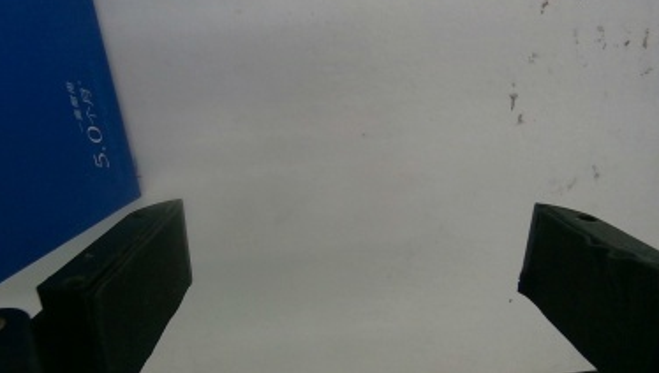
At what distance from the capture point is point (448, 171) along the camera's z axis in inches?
7.62

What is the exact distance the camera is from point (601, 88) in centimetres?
19.0

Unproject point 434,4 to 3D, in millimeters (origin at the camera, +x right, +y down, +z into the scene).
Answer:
(47, -82, 174)

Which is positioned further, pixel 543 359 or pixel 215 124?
pixel 543 359

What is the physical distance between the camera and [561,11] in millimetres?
180

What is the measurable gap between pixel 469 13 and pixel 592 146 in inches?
3.68

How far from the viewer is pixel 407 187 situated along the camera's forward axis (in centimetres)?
19.4

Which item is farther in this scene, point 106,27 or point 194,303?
point 194,303

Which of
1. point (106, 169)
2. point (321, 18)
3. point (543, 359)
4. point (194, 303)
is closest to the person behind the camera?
point (106, 169)

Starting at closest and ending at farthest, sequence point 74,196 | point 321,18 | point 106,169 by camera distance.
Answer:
point 74,196 → point 106,169 → point 321,18

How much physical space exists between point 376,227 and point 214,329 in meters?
0.103

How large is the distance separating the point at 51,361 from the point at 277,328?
6.22 inches

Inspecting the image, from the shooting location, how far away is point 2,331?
5.2cm

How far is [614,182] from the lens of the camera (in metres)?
0.203

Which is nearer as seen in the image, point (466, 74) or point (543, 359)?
point (466, 74)

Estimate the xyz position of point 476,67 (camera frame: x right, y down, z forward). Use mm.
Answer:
(69, -56, 183)

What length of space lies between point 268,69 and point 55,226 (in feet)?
0.346

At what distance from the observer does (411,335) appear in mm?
214

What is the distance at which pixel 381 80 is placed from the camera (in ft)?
0.591

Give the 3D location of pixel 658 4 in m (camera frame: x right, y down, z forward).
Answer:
(0.152, -0.084, 0.183)

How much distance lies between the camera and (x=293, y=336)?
0.208 meters

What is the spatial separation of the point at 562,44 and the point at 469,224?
9.6 centimetres

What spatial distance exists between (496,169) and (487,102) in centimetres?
3.4
